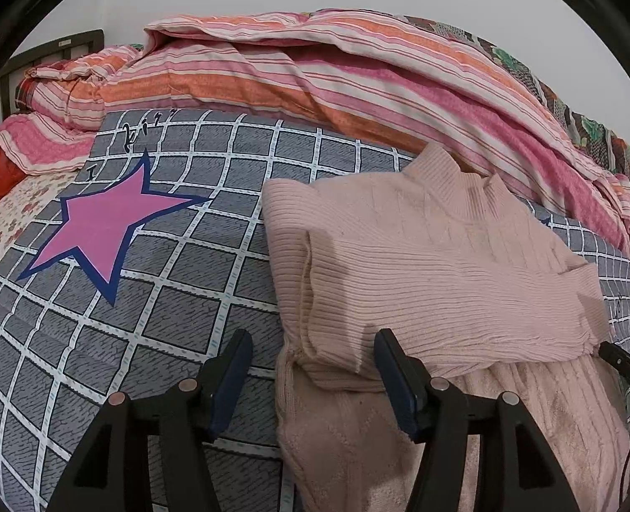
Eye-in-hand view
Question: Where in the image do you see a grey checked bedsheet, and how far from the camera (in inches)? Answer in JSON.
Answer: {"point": [184, 313], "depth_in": 4.7}

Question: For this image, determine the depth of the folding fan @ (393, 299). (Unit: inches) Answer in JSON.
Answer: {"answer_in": null}

